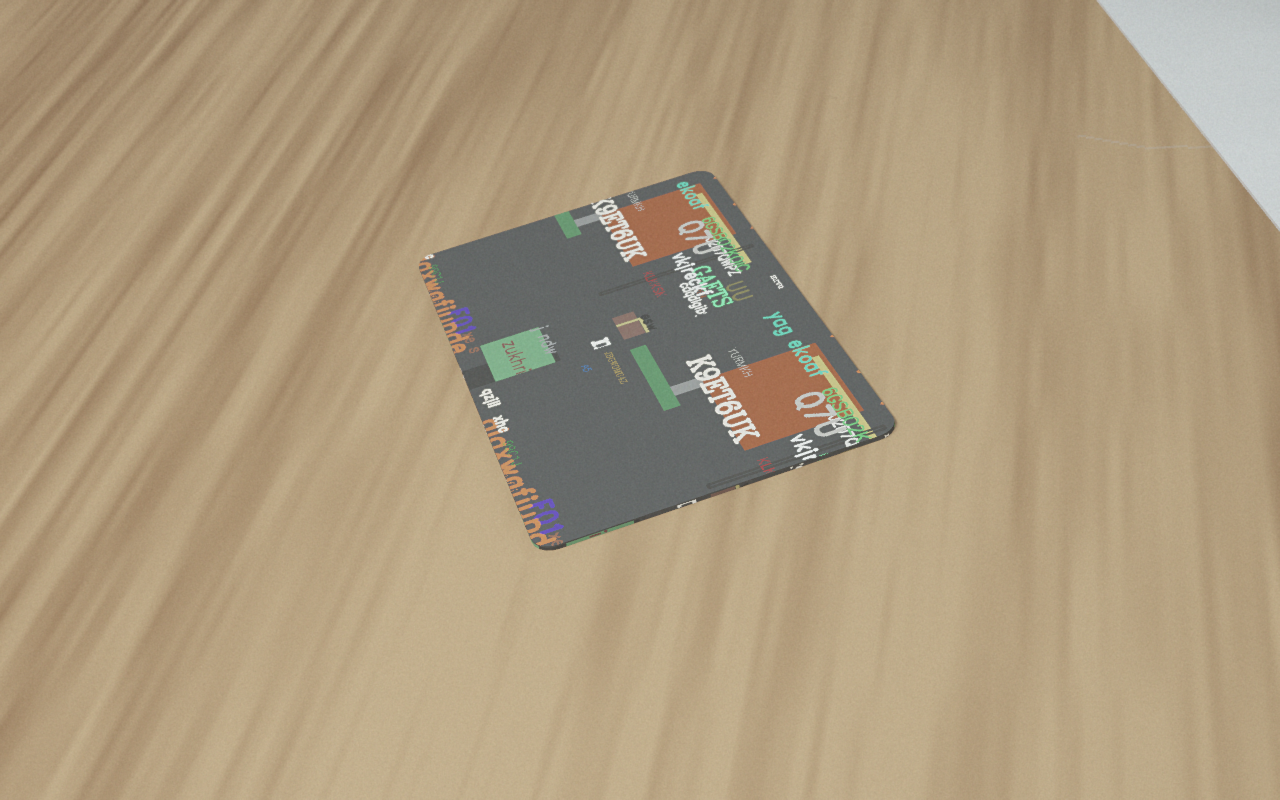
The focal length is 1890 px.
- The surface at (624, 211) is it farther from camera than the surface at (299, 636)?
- Yes
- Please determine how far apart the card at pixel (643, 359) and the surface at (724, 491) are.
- About 3.6 cm
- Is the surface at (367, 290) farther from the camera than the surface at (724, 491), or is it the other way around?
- The surface at (367, 290)
